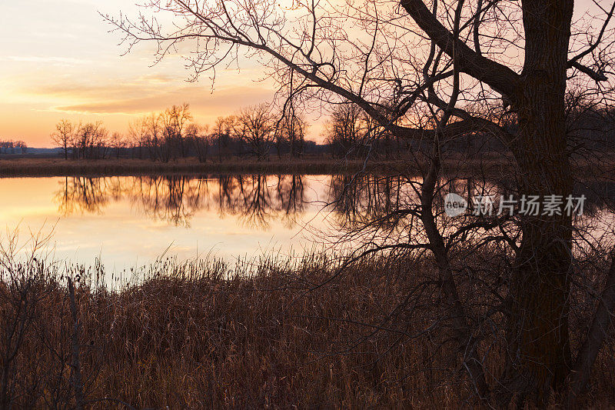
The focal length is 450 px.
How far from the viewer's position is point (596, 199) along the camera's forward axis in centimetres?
500

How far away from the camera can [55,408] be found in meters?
3.07

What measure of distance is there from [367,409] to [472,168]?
2747 millimetres

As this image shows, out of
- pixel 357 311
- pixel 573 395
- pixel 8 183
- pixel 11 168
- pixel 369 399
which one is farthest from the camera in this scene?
pixel 11 168

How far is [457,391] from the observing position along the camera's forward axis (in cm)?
520

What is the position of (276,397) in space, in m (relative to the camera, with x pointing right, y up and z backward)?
(-0.36, -2.21, -5.19)

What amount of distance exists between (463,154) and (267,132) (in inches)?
84.8

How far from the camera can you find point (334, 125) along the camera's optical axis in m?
6.10

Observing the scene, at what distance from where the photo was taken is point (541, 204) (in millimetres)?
4324

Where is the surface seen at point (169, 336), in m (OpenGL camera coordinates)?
(-2.39, -2.28, -7.82)

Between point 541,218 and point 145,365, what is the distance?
227 inches

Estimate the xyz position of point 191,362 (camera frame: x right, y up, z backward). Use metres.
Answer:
(-1.73, -2.35, -6.75)

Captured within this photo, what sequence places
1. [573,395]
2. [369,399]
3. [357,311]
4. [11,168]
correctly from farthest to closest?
[11,168]
[357,311]
[369,399]
[573,395]

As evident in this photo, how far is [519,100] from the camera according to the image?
4562 millimetres

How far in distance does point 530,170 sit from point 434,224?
104cm

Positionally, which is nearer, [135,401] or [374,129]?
[374,129]

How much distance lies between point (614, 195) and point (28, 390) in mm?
6760

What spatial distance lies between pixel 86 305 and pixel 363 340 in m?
5.86

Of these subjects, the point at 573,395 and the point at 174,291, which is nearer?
the point at 573,395

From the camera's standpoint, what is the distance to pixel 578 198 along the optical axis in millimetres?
4227

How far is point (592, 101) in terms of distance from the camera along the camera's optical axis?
15.5ft

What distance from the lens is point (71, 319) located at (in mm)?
7949

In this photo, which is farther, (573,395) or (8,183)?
(8,183)
